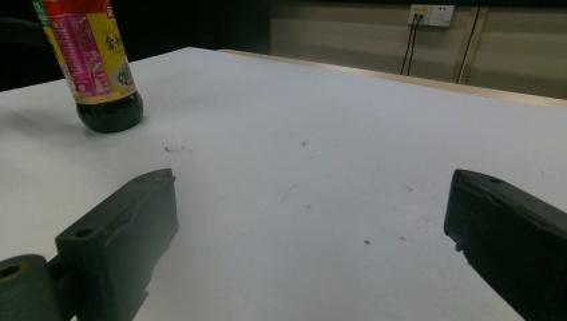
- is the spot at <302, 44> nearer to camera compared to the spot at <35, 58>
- No.
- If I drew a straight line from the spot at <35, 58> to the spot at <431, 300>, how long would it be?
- Roughly 110.0 centimetres.
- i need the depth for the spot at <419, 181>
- Roughly 22.0 centimetres.
